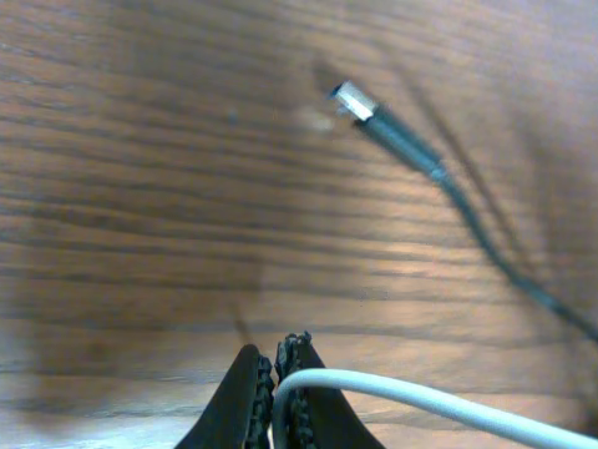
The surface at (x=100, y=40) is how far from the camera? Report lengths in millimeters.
Roughly 105 millimeters
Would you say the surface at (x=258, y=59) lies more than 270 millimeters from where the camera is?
No
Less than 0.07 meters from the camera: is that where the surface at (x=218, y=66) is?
No
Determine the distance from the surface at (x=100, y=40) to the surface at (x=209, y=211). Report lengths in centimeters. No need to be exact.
Roughly 5 centimeters
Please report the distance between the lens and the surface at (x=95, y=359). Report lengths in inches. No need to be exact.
Roughly 4 inches
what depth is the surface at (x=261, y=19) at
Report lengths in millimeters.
Roughly 125 millimeters
